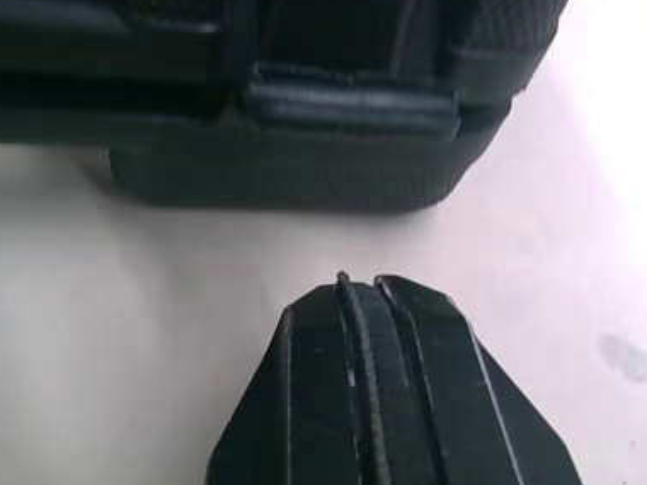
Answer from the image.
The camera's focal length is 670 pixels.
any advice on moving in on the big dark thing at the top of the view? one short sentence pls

Approach slowly and open the jaws first, since they're closed and pointing at it.

Which is further into the scene, the spot at pixel (x=445, y=439) or the spot at pixel (x=578, y=336)?

the spot at pixel (x=578, y=336)

How far is the point near (x=343, y=16) from where the picture was taken?

7.7 centimetres

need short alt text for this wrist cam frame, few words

Gripper near a bulky black object on a pale surface

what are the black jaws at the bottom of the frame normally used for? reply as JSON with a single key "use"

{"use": "gripping and holding objects"}

